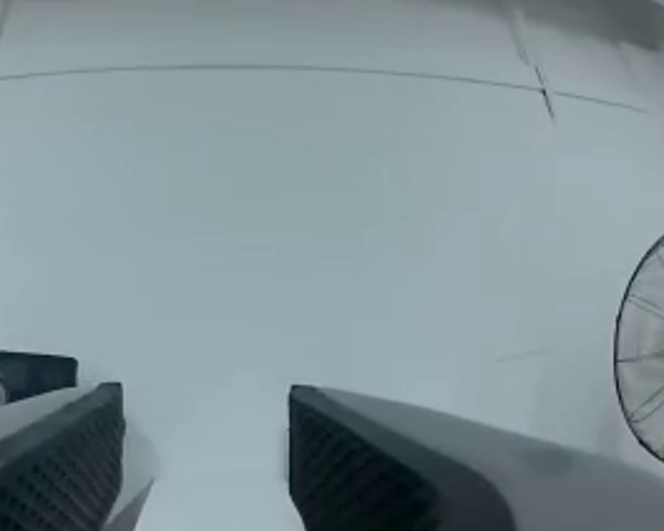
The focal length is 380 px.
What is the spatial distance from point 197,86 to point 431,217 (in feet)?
3.156

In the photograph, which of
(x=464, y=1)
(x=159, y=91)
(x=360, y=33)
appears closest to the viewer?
(x=159, y=91)

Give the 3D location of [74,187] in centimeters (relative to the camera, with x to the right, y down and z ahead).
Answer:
(-84.6, -25.2, 104.8)

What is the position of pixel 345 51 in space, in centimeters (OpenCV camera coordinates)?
(9.5, -84.1, 141.8)

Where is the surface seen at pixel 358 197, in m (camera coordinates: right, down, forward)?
(0.094, -0.228, 1.320)

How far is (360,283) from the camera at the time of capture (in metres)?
1.276

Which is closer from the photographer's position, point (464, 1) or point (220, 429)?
point (220, 429)

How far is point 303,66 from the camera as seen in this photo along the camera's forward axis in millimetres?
1352

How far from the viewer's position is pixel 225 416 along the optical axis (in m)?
1.097

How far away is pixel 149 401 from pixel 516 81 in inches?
76.48

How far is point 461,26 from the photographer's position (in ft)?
5.308

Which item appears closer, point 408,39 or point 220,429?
point 220,429

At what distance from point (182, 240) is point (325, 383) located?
63.5cm

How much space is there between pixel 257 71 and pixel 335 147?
0.414 m

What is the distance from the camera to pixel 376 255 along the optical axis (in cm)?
130.5

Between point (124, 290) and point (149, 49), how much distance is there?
0.941 m

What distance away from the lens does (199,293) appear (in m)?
1.126

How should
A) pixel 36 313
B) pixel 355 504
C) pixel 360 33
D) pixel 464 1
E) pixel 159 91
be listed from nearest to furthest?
pixel 355 504 < pixel 36 313 < pixel 159 91 < pixel 360 33 < pixel 464 1

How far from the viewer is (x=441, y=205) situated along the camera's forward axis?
4.616 ft

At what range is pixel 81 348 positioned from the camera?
3.267ft

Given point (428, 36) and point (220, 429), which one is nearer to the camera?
point (220, 429)

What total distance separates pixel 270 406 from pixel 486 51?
171.4cm

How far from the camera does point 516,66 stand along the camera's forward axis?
166.0 centimetres
